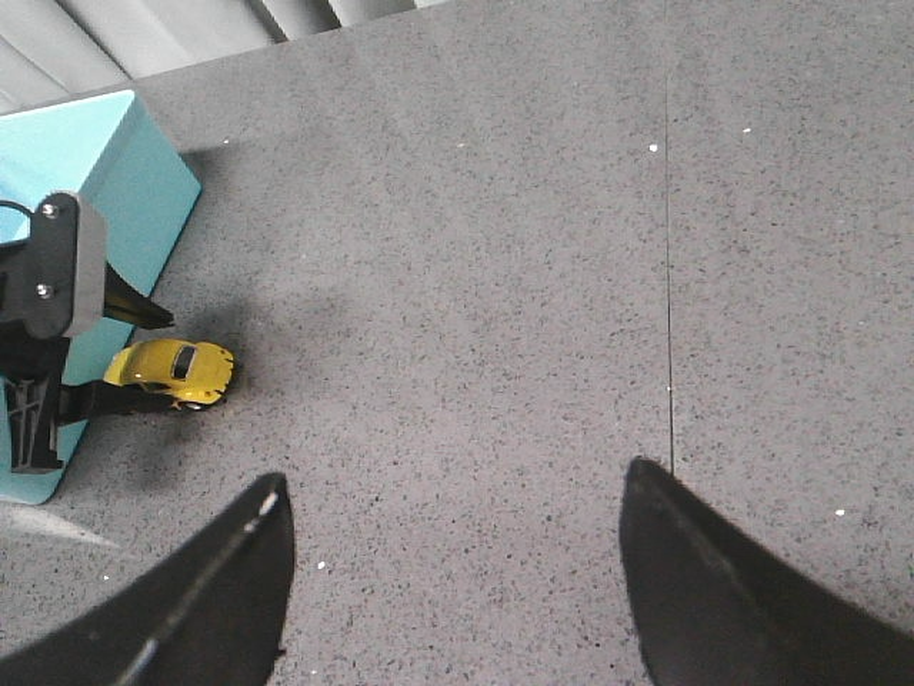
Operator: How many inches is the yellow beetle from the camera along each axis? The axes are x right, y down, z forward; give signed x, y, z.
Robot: (-6.8, 1.2, 18.5)
